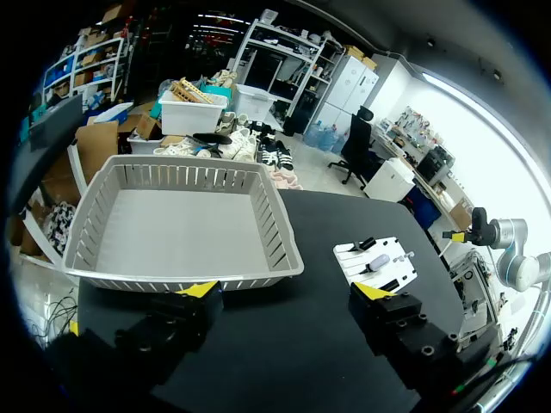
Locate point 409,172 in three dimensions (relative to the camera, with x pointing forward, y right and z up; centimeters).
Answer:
(197.6, 160.7, 58.9)

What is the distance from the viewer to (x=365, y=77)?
241.8cm

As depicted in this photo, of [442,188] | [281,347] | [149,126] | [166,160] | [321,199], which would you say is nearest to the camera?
[281,347]

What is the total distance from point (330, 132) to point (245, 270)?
307.8 cm

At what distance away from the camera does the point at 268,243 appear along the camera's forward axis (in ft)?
1.034

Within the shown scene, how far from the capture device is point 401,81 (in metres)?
2.451

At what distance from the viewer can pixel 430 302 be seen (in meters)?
0.401

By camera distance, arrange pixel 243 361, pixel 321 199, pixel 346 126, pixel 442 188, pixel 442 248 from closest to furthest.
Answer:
pixel 243 361 < pixel 321 199 < pixel 442 188 < pixel 442 248 < pixel 346 126

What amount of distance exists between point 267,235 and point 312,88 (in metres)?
3.319

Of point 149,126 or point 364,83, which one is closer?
point 149,126

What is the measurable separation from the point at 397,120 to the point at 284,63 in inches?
99.33

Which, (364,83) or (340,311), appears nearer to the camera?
(340,311)

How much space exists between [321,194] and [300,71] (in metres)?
3.134

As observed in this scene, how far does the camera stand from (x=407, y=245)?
0.556 m

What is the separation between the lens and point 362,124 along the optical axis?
6.155 feet

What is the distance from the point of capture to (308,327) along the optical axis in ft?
0.830

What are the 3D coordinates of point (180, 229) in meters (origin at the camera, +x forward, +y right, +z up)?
(0.279, -0.190, -0.022)

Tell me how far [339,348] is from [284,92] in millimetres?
3324

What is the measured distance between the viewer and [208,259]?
268mm

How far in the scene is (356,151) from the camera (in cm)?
222.1

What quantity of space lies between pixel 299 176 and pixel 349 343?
1972 millimetres

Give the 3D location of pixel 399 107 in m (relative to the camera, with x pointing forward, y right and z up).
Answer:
(2.823, 2.385, 2.329)

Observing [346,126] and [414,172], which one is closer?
[414,172]
